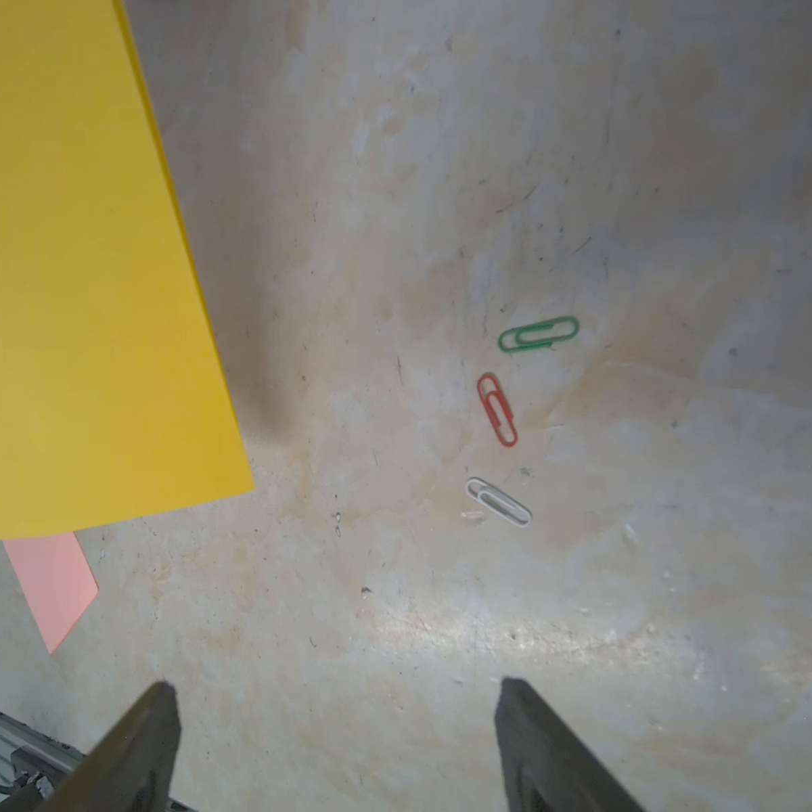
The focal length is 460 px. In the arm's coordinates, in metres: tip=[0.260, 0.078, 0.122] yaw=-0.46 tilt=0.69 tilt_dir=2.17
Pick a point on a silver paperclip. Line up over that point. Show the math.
Silver paperclip: pixel (497, 500)
Spot straight below the gripper: (502, 532)
Error right in the image ≈ -0.003 m
Error up in the image ≈ 0.012 m
Image right, in the arm's axes = (cos(yaw), sin(yaw)) = (cos(-0.46), sin(-0.46)) = (0.896, -0.444)
Image up, in the arm's axes = (-sin(yaw), cos(yaw)) = (0.444, 0.896)
Move = error right · image right + error up · image up = -0.003 · (0.896, -0.444) + 0.012 · (0.444, 0.896) = (0.003, 0.012) m
New position = tip + move = (0.260, 0.078) + (0.003, 0.012) = (0.263, 0.090) m
Length of the move = √(0.003² + 0.012²) = 0.012 m
Lined up already (within 0.02 m)? 0.012 < 0.02, so yes
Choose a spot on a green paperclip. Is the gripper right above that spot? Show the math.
Green paperclip: pixel (538, 333)
Spot straight below the gripper: (502, 532)
Error right in the image ≈ 0.009 m
Error up in the image ≈ 0.074 m
Image right, in the arm's axes = (cos(yaw), sin(yaw)) = (cos(-0.46), sin(-0.46)) = (0.896, -0.444)
Image up, in the arm's axes = (-sin(yaw), cos(yaw)) = (0.444, 0.896)
Move = error right · image right + error up · image up = 0.009 · (0.896, -0.444) + 0.074 · (0.444, 0.896) = (0.041, 0.062) m
New position = tip + move = (0.260, 0.078) + (0.041, 0.062) = (0.301, 0.140) m
Length of the move = √(0.041² + 0.062²) = 0.074 m
Lined up (within 0.02 m)? 0.074 ≥ 0.02, so no
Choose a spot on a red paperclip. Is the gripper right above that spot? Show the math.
Red paperclip: pixel (497, 411)
Spot straight below the gripper: (502, 532)
Error right in the image ≈ -0.004 m
Error up in the image ≈ 0.046 m
Image right, in the arm's axes = (cos(yaw), sin(yaw)) = (cos(-0.46), sin(-0.46)) = (0.896, -0.444)
Image up, in the arm's axes = (-sin(yaw), cos(yaw)) = (0.444, 0.896)
Move = error right · image right + error up · image up = -0.004 · (0.896, -0.444) + 0.046 · (0.444, 0.896) = (0.017, 0.043) m
New position = tip + move = (0.260, 0.078) + (0.017, 0.043) = (0.277, 0.121) m
Length of the move = √(0.017² + 0.043²) = 0.046 m
Lined up (within 0.02 m)? 0.046 ≥ 0.02, so no
